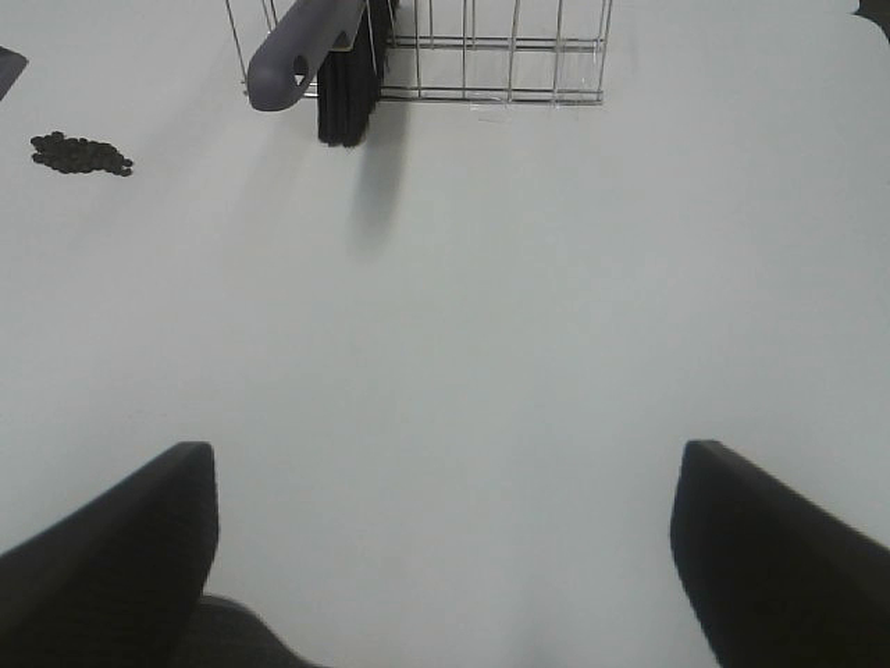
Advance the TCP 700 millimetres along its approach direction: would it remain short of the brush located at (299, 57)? No
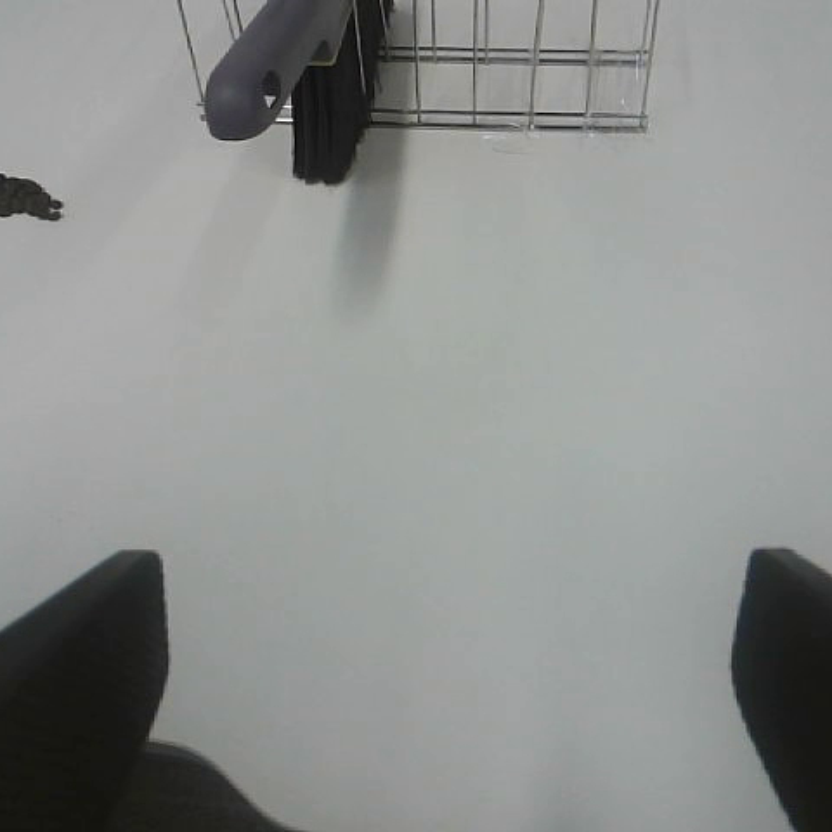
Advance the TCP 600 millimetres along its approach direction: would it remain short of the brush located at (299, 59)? No
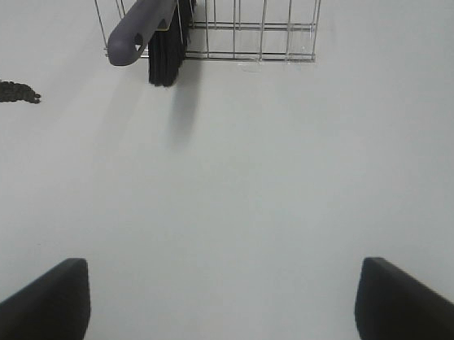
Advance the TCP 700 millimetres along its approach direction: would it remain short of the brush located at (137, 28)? No
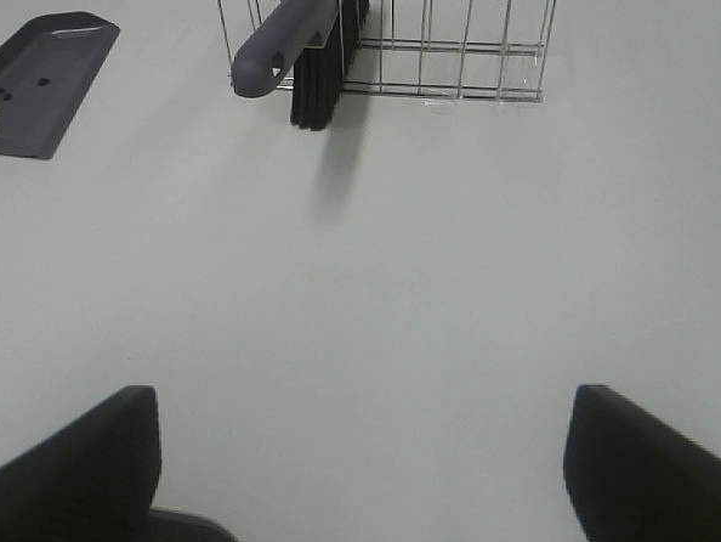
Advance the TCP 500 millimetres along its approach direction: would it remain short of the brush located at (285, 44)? No
